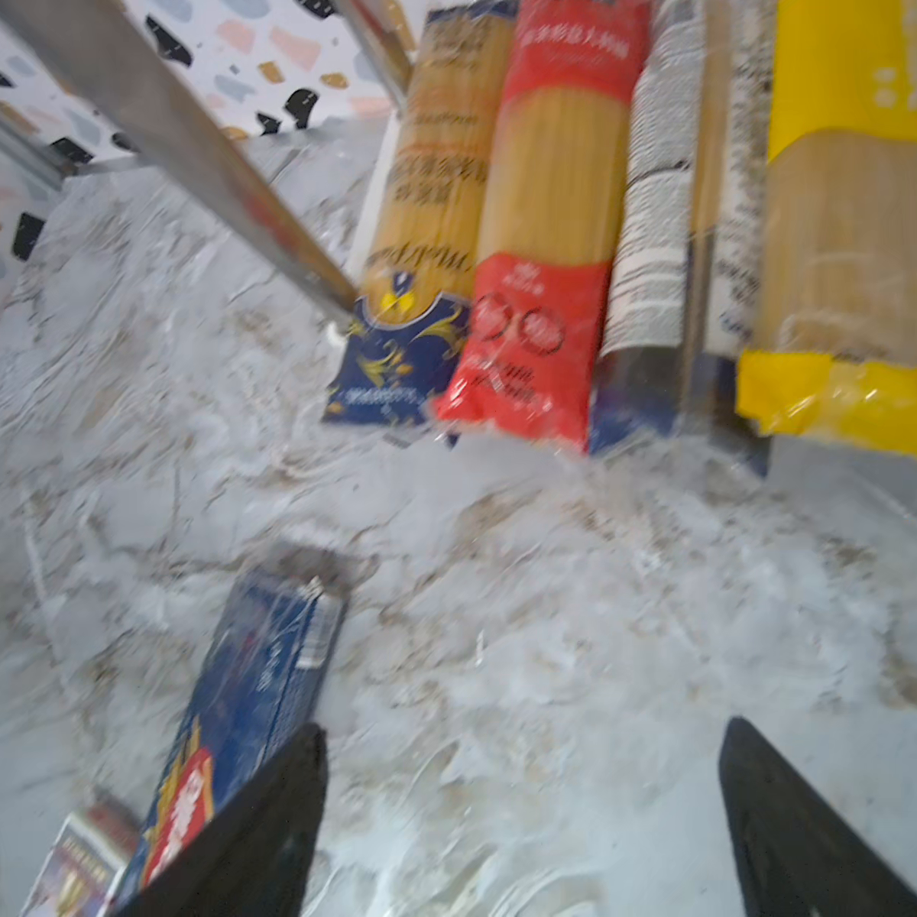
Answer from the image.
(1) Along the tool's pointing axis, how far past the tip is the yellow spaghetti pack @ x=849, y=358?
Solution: 11.7 centimetres
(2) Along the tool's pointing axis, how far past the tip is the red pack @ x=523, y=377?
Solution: 15.6 centimetres
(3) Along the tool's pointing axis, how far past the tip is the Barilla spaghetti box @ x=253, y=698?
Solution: 14.0 centimetres
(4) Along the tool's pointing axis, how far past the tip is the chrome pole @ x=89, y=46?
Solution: 15.3 centimetres
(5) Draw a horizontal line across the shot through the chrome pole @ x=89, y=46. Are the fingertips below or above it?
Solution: Below
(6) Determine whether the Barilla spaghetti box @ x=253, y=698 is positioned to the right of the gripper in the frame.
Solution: Nope
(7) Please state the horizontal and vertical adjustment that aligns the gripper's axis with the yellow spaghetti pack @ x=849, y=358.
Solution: Right by 11.9 centimetres, then up by 3.3 centimetres
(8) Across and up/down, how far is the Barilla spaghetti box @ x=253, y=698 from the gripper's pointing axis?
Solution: Left by 14.9 centimetres, then down by 15.6 centimetres
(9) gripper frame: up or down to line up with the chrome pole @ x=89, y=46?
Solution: Up
